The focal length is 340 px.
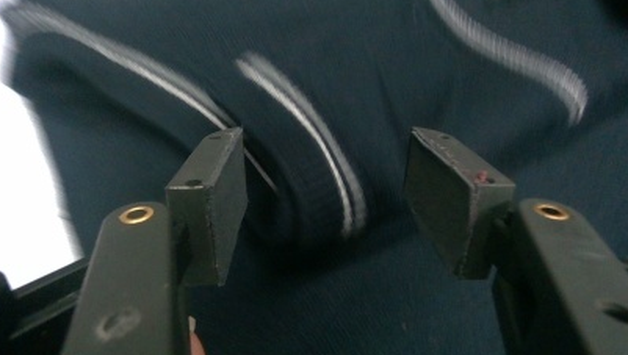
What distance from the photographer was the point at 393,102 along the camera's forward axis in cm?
16.3

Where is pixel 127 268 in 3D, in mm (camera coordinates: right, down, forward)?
(-33, 16, 59)

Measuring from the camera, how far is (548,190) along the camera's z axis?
169 millimetres

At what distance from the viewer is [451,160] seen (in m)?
0.09

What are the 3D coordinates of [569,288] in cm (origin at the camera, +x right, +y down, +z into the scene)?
(4.2, 1.8, 5.7)

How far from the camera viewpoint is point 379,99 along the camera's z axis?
16.2cm

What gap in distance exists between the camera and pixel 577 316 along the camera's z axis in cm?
5.2

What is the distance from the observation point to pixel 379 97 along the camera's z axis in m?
0.16

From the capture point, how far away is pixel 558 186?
0.17 metres

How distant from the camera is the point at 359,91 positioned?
161 millimetres

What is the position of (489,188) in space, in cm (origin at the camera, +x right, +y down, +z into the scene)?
(4.0, 0.3, 7.8)

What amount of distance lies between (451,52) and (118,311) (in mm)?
182

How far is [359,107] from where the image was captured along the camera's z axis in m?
0.16
